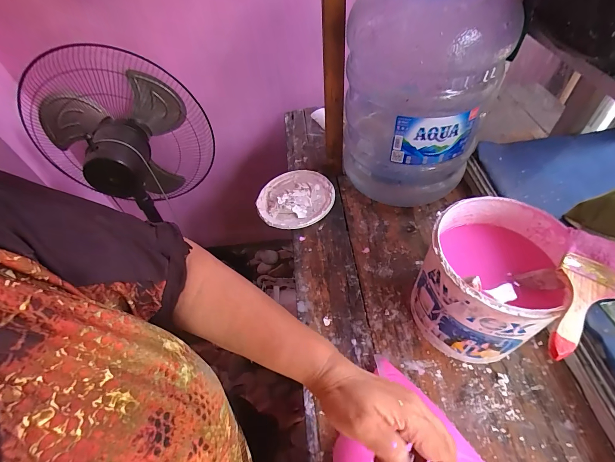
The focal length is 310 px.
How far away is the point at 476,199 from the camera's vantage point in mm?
443

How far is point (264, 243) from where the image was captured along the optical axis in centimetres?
145.0

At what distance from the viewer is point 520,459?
1.308 ft

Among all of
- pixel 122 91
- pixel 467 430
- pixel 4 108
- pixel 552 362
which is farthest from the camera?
pixel 4 108

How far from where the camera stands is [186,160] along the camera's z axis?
0.924 m

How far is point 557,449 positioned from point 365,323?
0.934ft

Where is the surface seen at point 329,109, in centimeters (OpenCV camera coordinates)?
(4.5, -24.9, 64.1)

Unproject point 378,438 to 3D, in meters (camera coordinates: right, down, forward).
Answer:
(0.053, 0.157, 0.237)

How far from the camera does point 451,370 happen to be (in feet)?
1.541

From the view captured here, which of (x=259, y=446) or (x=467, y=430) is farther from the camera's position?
(x=259, y=446)

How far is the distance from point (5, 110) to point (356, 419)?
1.175 m

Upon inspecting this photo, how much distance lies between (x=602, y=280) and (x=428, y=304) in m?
0.194

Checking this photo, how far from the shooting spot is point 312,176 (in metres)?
0.742

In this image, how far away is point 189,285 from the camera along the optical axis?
1.087ft

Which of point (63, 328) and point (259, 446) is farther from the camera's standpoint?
point (259, 446)

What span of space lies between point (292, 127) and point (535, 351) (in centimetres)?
73.9

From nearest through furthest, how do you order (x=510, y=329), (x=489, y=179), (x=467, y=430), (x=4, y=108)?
(x=510, y=329) < (x=467, y=430) < (x=489, y=179) < (x=4, y=108)

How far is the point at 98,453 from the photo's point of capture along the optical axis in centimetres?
18.3

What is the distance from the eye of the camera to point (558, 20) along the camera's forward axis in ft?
1.287

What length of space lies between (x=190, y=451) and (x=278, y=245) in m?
1.229

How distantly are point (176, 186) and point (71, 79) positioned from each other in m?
0.352

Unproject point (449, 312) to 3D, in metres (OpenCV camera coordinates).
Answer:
(0.187, 0.108, 0.414)

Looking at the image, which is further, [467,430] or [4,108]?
[4,108]
